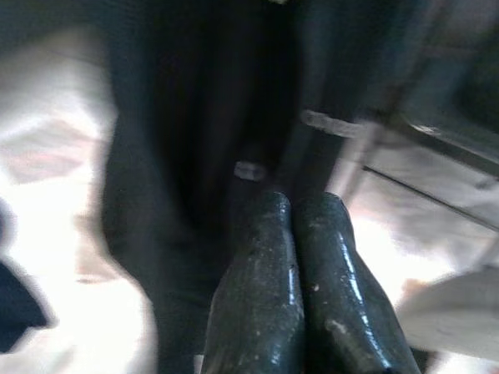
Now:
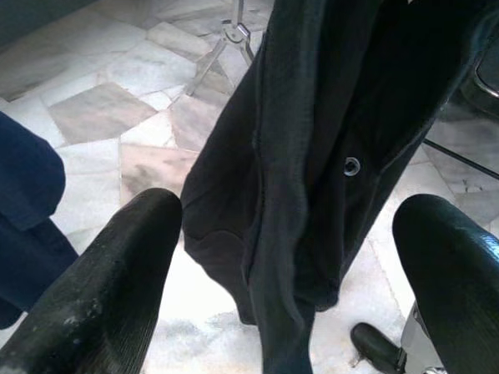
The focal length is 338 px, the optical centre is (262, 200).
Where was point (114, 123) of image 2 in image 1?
[67, 161]
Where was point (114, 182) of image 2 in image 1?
[67, 222]
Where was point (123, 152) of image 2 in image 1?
[76, 191]
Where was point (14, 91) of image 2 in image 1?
out of view
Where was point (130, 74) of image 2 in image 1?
[83, 111]
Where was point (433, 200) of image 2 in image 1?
on the gripper
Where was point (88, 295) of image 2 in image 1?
on the gripper
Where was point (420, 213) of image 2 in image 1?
on the gripper
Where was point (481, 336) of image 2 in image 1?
on the gripper
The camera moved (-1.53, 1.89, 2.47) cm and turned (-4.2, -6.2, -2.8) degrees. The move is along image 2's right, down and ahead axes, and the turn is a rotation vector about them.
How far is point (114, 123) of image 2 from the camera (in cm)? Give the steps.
Match in image 1: (67, 161)
Lens distortion: small
Corrected for the turn = (67, 161) rotated by (4.2, 6.2, 2.8) degrees = (114, 130)
Shift in y = 130 - 123 = 7 px, too small to triangulate
Estimated depth ~ 104.0 cm
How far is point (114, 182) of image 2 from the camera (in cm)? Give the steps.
Match in image 1: (67, 222)
Lens distortion: small
Corrected for the turn = (67, 222) rotated by (4.2, 6.2, 2.8) degrees = (113, 189)
Shift in y = 189 - 182 = 7 px, too small to triangulate
Estimated depth ~ 92.9 cm
